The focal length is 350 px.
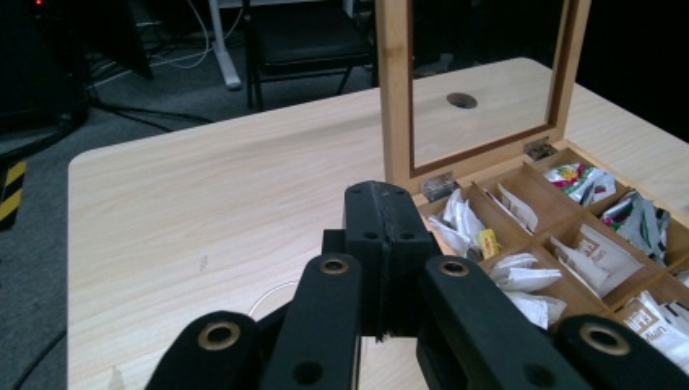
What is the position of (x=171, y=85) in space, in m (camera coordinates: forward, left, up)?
(1.751, 0.865, 0.549)

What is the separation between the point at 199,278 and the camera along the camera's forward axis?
323mm

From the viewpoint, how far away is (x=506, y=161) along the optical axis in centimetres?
35.0

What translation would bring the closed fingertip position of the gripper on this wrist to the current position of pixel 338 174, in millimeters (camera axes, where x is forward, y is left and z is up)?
(318, 17, 33)

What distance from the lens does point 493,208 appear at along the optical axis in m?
0.311

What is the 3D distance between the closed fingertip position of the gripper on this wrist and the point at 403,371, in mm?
213

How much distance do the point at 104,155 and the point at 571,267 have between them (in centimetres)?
51.8

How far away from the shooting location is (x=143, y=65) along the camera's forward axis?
1477mm

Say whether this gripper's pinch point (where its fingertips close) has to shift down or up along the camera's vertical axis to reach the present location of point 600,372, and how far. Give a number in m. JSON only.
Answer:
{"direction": "down", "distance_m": 0.018}

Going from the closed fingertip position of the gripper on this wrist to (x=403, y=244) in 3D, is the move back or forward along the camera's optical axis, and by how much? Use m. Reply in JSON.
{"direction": "back", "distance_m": 0.030}

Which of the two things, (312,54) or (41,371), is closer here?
(41,371)

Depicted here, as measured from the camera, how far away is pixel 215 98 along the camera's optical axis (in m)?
1.688

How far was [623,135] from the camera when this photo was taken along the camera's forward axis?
53.2cm

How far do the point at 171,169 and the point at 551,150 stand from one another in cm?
43.1

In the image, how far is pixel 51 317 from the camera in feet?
3.043

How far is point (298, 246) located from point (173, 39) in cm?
221.1

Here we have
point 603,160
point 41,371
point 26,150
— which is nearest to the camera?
point 603,160

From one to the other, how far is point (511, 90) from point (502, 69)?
24 millimetres

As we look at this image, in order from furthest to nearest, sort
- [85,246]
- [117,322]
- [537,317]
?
[85,246], [117,322], [537,317]

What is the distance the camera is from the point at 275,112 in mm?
516

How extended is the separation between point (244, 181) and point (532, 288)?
1.023 feet

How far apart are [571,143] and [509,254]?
18.5 cm

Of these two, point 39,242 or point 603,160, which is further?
point 39,242

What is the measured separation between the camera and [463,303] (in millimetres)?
64

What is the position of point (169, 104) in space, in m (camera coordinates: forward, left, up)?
(1.631, 0.813, 0.421)

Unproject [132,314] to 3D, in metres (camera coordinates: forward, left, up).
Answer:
(0.295, 0.179, -0.101)
